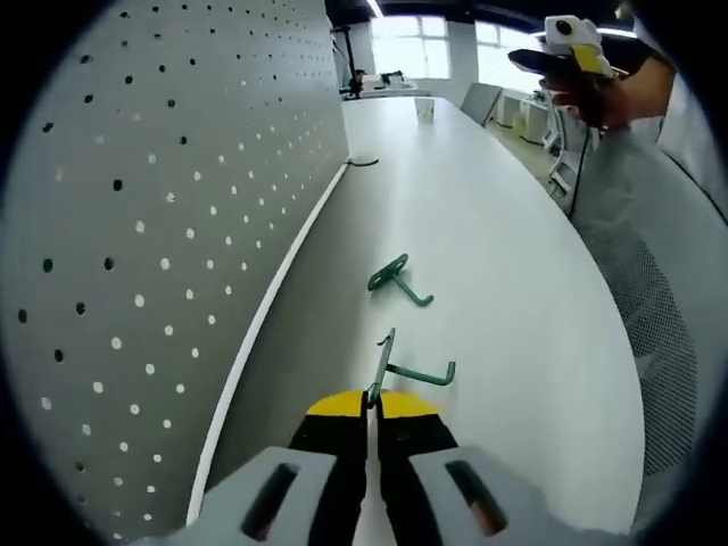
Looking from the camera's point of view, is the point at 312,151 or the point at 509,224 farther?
the point at 312,151

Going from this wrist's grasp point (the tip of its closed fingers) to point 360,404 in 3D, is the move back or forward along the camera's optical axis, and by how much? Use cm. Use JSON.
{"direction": "back", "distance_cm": 3.3}

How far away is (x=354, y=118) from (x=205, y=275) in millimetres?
919

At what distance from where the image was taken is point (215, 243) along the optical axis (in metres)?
0.14

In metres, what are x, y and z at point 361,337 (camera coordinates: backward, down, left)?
(-0.174, 0.044, 0.005)

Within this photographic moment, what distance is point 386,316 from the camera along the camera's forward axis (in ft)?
0.60

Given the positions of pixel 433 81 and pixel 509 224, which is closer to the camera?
pixel 509 224

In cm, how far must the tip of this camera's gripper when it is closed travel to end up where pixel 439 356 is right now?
6.1

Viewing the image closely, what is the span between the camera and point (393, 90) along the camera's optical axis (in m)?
2.59

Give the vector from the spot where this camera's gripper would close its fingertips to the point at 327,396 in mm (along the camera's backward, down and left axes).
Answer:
(-20, 28, 24)

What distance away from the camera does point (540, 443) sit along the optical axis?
0.316 ft

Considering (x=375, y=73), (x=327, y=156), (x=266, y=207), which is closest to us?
(x=266, y=207)

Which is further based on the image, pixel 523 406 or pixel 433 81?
pixel 433 81

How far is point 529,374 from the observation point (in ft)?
0.43

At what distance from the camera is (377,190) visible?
328 millimetres

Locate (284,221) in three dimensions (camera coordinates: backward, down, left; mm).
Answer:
(-225, -56, 82)

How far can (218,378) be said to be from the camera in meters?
0.14

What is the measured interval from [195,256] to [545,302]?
0.27 m

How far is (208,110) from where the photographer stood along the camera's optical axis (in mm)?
101

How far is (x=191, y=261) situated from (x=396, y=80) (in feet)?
13.52

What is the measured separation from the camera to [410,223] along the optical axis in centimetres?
26.3

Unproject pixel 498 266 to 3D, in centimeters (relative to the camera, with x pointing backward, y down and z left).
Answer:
(-20.3, -1.0, -12.4)

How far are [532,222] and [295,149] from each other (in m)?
0.29

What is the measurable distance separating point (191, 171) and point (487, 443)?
0.24m

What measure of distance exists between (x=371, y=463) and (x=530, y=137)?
4815mm

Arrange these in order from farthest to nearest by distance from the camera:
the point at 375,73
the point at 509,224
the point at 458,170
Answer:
the point at 375,73
the point at 458,170
the point at 509,224

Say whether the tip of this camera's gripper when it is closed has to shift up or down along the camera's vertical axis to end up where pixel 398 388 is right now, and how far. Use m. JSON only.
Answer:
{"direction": "down", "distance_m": 0.021}
